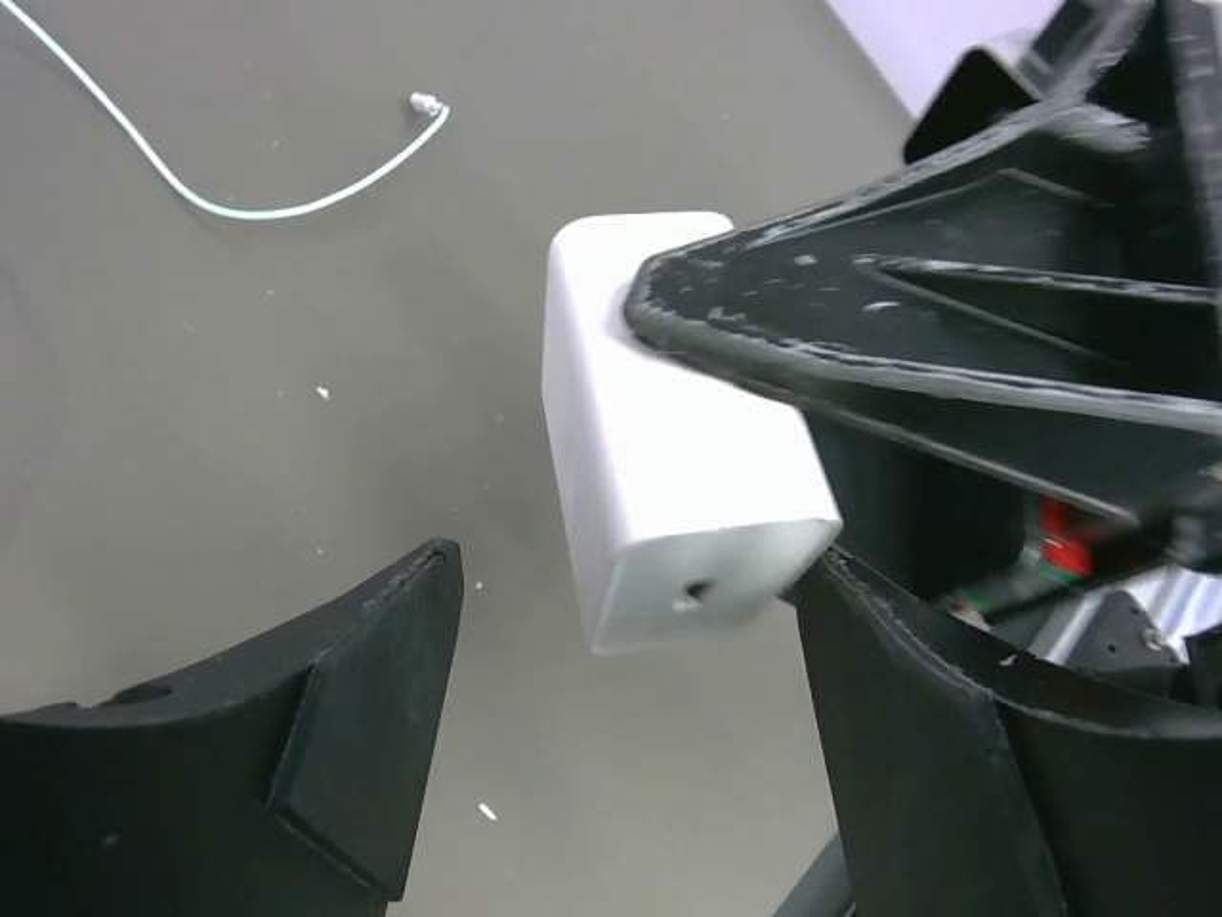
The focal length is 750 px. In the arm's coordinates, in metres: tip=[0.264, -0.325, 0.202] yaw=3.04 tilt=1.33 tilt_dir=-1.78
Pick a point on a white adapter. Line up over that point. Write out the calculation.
White adapter: pixel (697, 501)
Going straight down, the gripper lands at: (625, 555)
Offset right in the image ≈ -0.012 m, ignoring height (the point only appears right of the landing spot because of the viewpoint)
Offset up in the image ≈ -0.009 m, ignoring height (the point only appears above the landing spot because of the viewpoint)
Image right, in the arm's axes = (cos(yaw), sin(yaw)) = (cos(3.04), sin(3.04)) = (-0.995, 0.101)
Image up, in the arm's axes = (-sin(yaw), cos(yaw)) = (-0.101, -0.995)
Move = offset right · image right + offset up · image up = -0.012 · (-0.995, 0.101) + (-0.009) · (-0.101, -0.995) = (0.013, 0.008) m
New position = tip + move = (0.264, -0.325) + (0.013, 0.008) = (0.277, -0.317) m
Length of the move = √(0.013² + 0.008²) = 0.015 m
Lined up to begin with (within 0.02 m)? 0.015 < 0.02, so yes
